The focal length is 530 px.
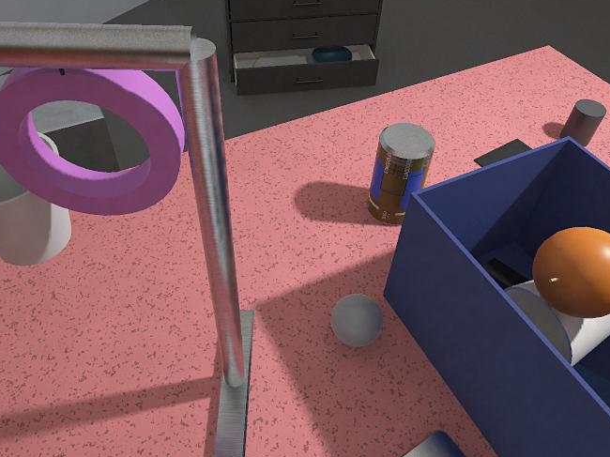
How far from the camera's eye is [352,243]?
26.40 inches

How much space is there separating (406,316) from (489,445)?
0.145 m

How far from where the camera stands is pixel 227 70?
2.539 meters

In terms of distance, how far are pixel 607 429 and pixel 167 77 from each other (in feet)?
8.018

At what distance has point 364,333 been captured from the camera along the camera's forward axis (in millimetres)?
540

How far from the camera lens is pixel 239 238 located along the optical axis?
0.667 meters

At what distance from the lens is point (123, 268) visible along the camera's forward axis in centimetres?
62.9

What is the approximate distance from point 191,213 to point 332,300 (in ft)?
0.735

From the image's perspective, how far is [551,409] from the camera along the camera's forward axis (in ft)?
1.359

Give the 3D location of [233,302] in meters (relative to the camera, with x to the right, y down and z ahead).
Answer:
(-0.057, 0.059, 0.416)

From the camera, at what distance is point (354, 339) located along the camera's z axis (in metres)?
0.543

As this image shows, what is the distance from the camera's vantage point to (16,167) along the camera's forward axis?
0.314m

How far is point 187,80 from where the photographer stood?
259mm

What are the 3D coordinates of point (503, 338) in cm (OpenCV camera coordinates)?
(16.2, 9.0, 43.9)

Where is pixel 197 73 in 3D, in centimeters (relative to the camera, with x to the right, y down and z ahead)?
(-5.3, -7.7, 25.6)
